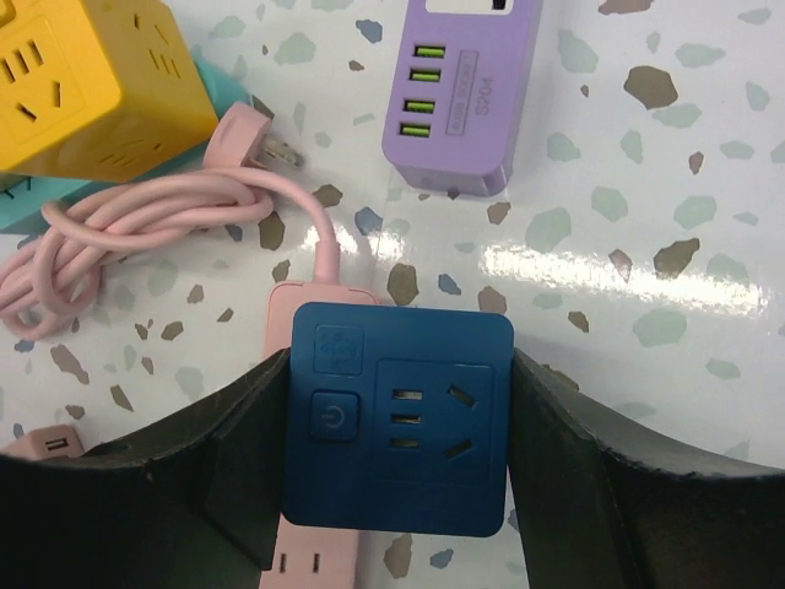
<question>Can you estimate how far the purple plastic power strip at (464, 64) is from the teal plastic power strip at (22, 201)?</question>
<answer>8.7in</answer>
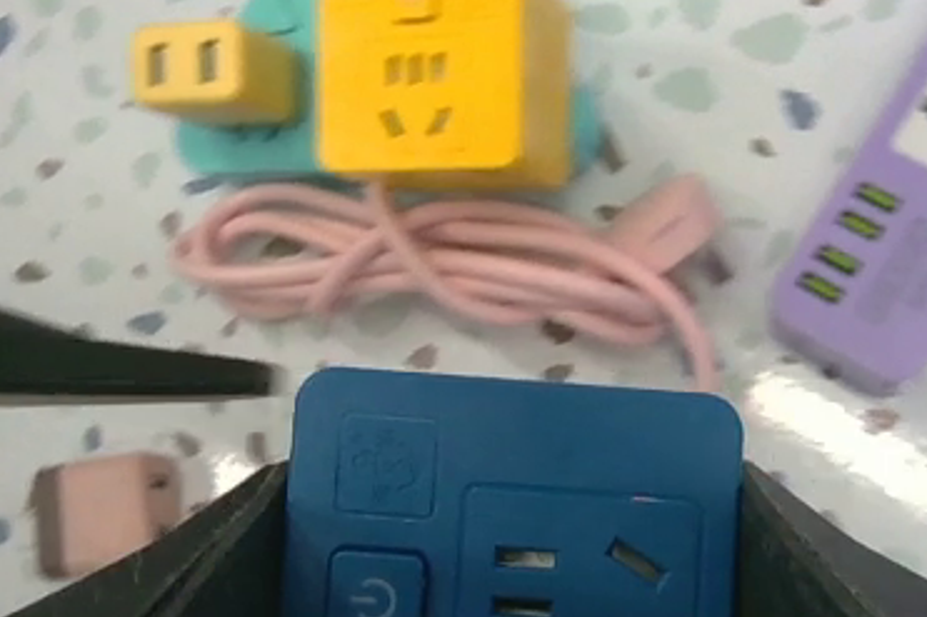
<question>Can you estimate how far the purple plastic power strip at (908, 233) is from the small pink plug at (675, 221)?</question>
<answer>2.6in</answer>
